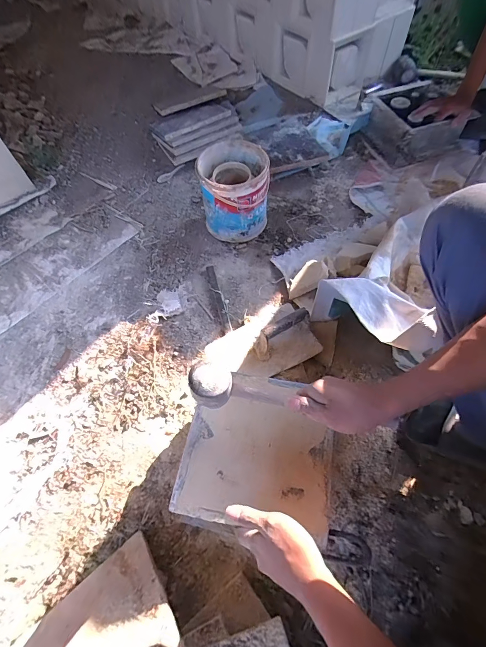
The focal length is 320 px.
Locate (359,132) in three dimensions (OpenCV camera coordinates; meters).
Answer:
(0.398, -0.653, 1.096)

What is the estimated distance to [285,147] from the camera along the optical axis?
101.0cm

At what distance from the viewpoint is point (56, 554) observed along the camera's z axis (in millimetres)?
561

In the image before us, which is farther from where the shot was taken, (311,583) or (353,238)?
(353,238)

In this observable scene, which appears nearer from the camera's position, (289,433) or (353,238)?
(289,433)

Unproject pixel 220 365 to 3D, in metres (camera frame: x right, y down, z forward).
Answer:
(-0.048, 0.091, 0.688)

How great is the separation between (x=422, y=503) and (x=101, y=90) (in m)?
1.712

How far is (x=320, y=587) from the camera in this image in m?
0.320

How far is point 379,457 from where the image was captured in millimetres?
610

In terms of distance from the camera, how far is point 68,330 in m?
0.793

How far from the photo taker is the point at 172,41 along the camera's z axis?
147.4 cm

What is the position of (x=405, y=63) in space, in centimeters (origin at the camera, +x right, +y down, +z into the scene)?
(63.5, -101.4, 125.2)

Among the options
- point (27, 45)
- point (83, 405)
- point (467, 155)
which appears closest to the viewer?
point (83, 405)

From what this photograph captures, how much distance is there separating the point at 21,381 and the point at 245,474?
1.883 ft

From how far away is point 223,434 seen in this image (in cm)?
51.3

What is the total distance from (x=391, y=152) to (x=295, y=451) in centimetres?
98.1

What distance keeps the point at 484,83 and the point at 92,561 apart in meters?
1.911

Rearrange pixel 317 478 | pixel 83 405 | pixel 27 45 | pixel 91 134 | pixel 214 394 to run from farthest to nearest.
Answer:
pixel 27 45 > pixel 91 134 > pixel 83 405 > pixel 317 478 > pixel 214 394

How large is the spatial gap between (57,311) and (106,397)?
296 mm

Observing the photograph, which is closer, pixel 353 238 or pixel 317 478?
pixel 317 478

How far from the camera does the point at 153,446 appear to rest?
0.641 m

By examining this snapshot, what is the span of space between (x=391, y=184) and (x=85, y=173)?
101.9 cm

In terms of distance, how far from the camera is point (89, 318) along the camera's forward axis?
2.646ft
